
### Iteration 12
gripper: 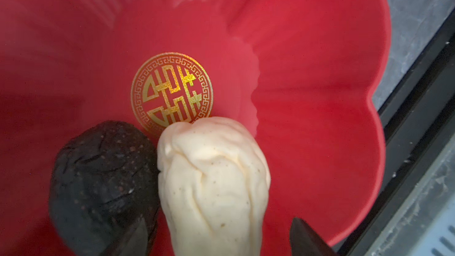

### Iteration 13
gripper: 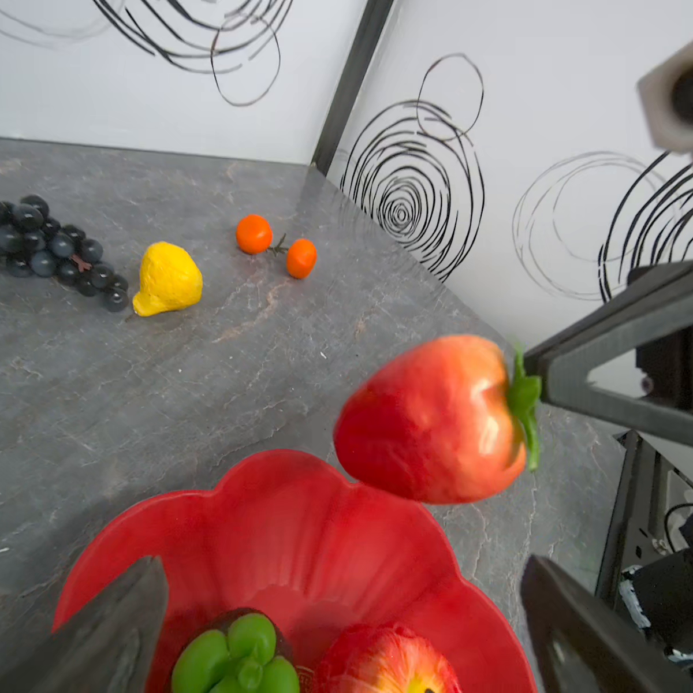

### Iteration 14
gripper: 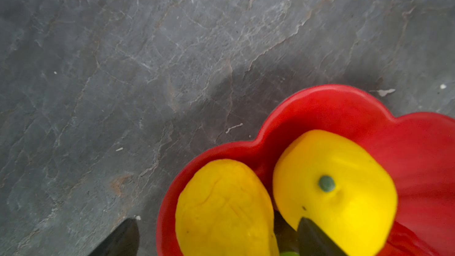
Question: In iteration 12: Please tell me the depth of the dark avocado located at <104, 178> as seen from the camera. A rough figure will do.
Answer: 0.10 meters

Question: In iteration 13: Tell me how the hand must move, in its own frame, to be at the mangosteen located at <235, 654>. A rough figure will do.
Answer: left 0.05 meters, down 0.09 meters, forward 0.03 meters

